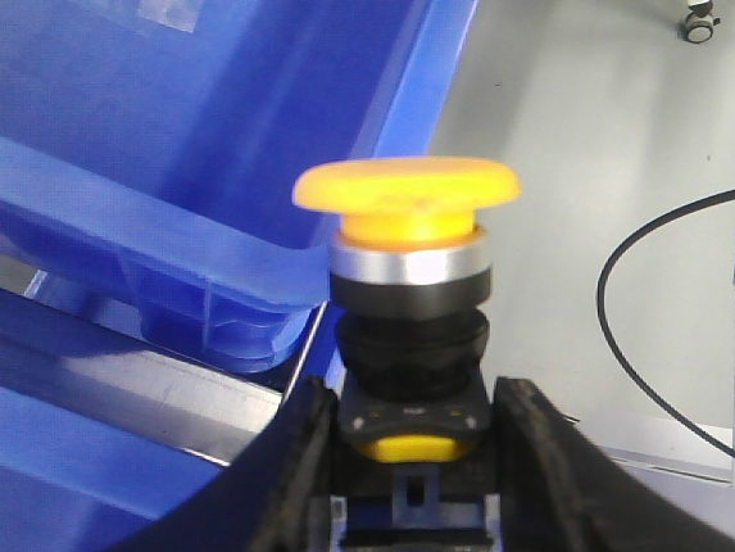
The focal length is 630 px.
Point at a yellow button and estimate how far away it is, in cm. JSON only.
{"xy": [398, 204], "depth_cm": 9.7}
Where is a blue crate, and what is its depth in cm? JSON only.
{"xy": [163, 122], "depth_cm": 33.6}
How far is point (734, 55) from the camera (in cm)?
155.5
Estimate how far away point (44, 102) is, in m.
0.313
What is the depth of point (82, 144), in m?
0.314
